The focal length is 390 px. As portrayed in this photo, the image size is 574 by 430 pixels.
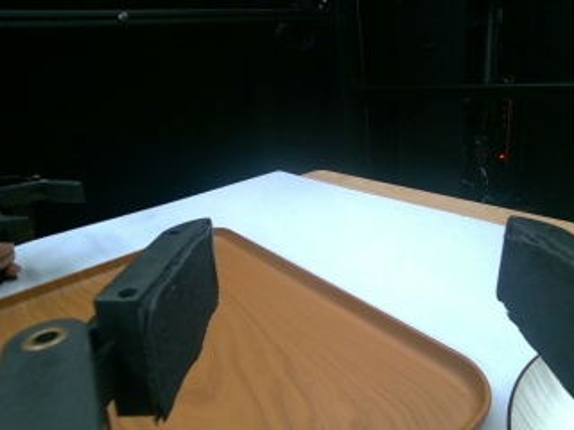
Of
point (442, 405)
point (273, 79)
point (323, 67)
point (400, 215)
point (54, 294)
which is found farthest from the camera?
point (323, 67)

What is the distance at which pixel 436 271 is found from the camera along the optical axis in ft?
1.17

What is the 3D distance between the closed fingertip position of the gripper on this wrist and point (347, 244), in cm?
33.0

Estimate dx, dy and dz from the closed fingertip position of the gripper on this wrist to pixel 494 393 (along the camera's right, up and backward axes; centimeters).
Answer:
(10.5, -10.1, -11.2)

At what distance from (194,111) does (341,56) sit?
0.63 m

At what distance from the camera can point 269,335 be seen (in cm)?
30.1

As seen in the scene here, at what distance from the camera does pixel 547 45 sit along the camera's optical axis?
133.2cm

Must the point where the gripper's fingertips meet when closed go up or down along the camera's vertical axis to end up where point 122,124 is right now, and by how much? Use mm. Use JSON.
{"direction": "up", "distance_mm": 258}

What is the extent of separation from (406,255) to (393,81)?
1350mm

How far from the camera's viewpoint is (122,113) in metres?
1.12

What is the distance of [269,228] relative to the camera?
510mm

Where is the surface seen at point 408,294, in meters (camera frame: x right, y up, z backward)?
(0.105, -0.069, -0.330)

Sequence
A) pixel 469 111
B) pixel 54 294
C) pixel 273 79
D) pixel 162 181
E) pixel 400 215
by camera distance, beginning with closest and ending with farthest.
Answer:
pixel 54 294
pixel 400 215
pixel 162 181
pixel 273 79
pixel 469 111

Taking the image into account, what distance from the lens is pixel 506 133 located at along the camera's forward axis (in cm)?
190.1

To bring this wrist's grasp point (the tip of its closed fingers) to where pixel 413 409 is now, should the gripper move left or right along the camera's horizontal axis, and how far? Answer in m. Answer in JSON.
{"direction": "right", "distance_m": 0.054}

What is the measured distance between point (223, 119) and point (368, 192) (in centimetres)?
79.4

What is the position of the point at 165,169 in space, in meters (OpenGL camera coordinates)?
(-0.362, 0.138, -1.215)

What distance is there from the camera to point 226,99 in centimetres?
130.1

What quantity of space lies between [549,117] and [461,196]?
0.47 m

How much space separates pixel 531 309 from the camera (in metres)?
0.08

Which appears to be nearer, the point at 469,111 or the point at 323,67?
the point at 323,67

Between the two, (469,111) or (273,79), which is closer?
(273,79)

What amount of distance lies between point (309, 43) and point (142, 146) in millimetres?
745

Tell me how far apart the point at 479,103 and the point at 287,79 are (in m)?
1.02

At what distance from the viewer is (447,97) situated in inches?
48.37

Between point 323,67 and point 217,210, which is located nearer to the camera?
point 217,210

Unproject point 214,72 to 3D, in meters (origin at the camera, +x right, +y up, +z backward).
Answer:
(-0.227, 0.453, -1.259)
